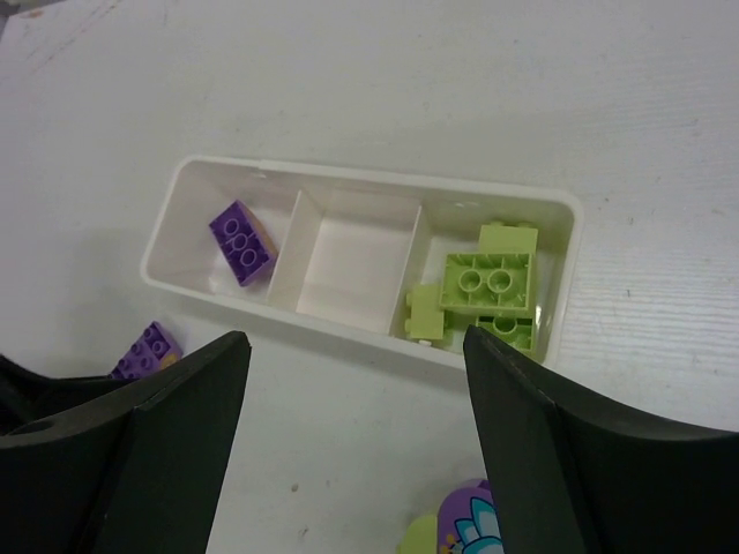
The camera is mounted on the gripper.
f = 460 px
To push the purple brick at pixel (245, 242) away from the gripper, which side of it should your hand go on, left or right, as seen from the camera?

Right.

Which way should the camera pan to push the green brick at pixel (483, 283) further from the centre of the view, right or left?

Left.

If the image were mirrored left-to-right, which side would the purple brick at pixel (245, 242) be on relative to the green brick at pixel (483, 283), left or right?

Right.

